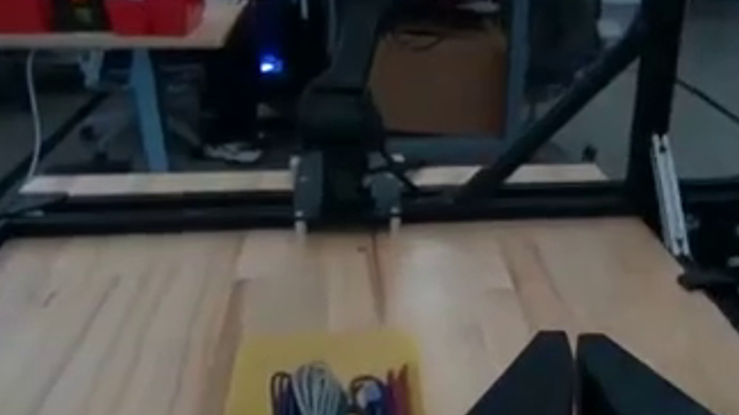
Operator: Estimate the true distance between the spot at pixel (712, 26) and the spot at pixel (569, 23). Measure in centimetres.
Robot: approx 301.4 centimetres
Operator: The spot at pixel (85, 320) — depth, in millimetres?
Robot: Roughly 726 millimetres.
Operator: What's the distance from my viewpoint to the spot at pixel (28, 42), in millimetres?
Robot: That's 2249 millimetres.
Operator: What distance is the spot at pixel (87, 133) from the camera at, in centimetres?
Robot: About 388.5 centimetres from the camera.
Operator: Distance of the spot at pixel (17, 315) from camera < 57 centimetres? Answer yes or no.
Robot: no
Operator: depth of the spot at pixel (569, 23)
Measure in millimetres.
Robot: Roughly 2985 millimetres.
